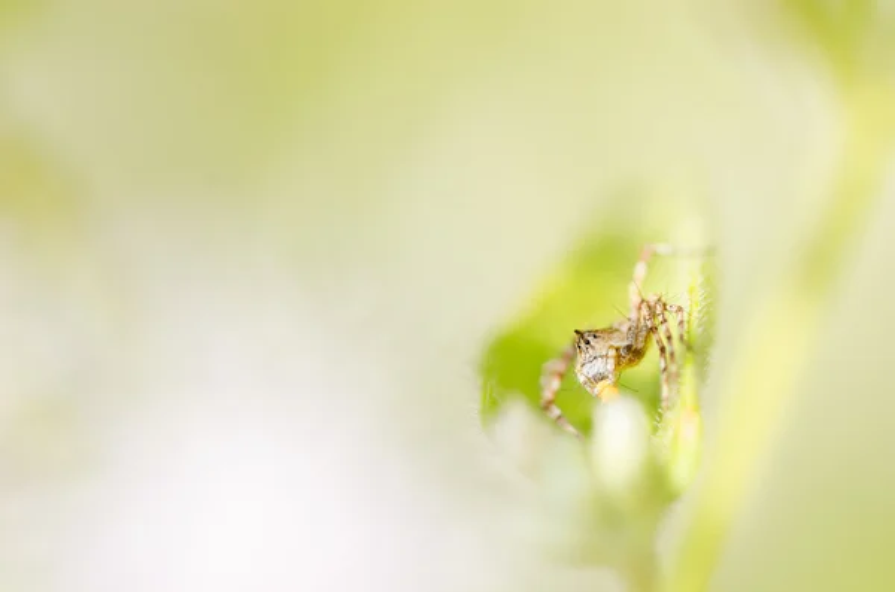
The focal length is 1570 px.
Guess how far the spider is from the lens. Measure in inches. Round it. Format: JSON Answer: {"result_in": 4}
